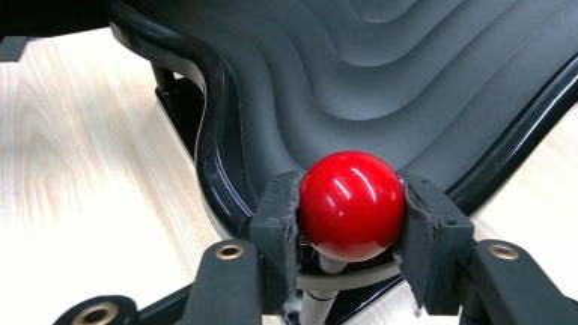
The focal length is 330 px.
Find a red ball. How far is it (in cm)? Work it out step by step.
Pixel: (351, 187)
Endpoints: (351, 151), (351, 261)
Apparent span = 261 - 151 = 110 px
Physical span ≈ 3.1 cm
Depth = focal length * physical span / apparent span = 330 * 3.1 / 110 = 9.3 cm
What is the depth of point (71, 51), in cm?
35.7
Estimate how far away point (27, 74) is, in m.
0.327
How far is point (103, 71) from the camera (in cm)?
34.1
